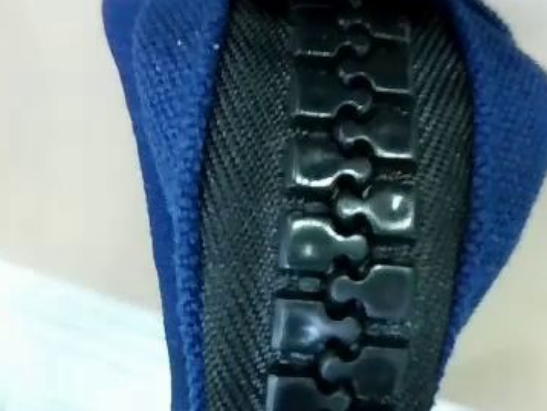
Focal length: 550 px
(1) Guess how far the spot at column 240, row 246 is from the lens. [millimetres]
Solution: 62 millimetres
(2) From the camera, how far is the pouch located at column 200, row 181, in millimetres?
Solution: 62 millimetres
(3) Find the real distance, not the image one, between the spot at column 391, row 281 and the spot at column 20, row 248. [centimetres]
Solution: 29 centimetres
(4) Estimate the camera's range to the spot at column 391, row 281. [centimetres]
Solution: 6 centimetres
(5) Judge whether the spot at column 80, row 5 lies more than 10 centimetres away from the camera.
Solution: yes
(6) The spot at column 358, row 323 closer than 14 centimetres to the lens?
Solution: yes
